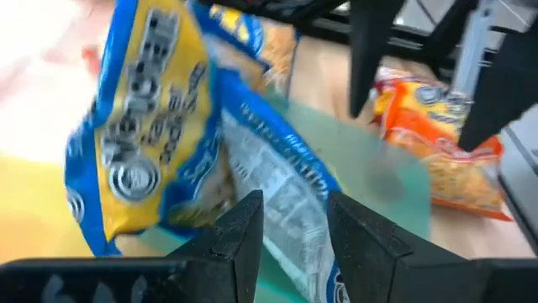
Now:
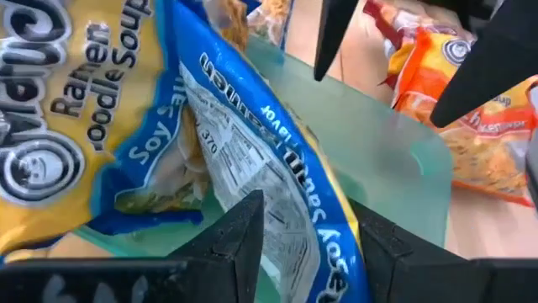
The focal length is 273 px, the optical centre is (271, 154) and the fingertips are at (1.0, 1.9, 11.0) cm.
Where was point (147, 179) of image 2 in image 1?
[195, 195]
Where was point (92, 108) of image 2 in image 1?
[166, 140]
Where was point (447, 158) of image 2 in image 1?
[431, 180]
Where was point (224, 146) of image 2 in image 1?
[253, 170]
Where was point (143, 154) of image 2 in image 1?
[193, 175]
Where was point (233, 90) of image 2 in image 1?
[266, 126]
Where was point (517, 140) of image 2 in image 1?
[488, 164]
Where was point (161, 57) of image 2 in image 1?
[209, 106]
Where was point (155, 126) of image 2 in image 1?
[202, 155]
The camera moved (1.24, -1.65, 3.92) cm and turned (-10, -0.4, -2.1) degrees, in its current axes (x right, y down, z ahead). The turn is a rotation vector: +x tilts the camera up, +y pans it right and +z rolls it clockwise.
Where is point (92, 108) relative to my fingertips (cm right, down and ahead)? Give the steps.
In image 1: (166, 140)
Lens distortion: small
With the camera's turn undone = (166, 140) rotated by (10, 0.4, 2.1) degrees = (167, 87)
Parallax in x = 167 - 92 = 75 px
Pixels from centre = 167 - 271 = -104 px
Depth = (focal length · move right - pixels from centre · move ahead) / parallax = (273 · 1.24 - (-104) · 3.92) / 75 = (338.52 - (-407.68)) / 75 = 746.2 / 75 = 9.9 cm
Right of the camera = (x - centre x) · depth / focal length = (92 - 271) · 9.9 / 273 = -6.5 cm
Down from the camera = (y - centre y) · depth / focal length = (108 - 154) · 9.9 / 273 = -1.7 cm
From the fingertips = (right, down, depth) - fingertips = (-6.5, -1.7, 9.9) - (1.0, 1.9, 11.0) = (-7.5, -3.6, -1.1) cm
Would closing now pinch that exact spot? no
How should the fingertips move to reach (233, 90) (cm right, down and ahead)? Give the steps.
In image 1: (266, 126)
Lens distortion: small
With the camera's turn undone = (266, 126) rotated by (10, 0.4, 2.1) degrees = (270, 76)
Parallax in x = 270 - 233 = 37 px
Pixels from centre = 270 - 271 = -1 px
Depth = (focal length · move right - pixels from centre · move ahead) / parallax = (273 · 1.24 - (-1) · 3.92) / 37 = (338.52 - (-3.92)) / 37 = 342.44 / 37 = 9.3 cm
Right of the camera = (x - centre x) · depth / focal length = (233 - 271) · 9.3 / 273 = -1.3 cm
Down from the camera = (y - centre y) · depth / focal length = (90 - 154) · 9.3 / 273 = -2.2 cm
From the fingertips = (right, down, depth) - fingertips = (-1.3, -2.2, 9.3) - (1.0, 1.9, 11.0) = (-2.3, -4.1, -1.7) cm
Would closing now pinch that exact spot? no
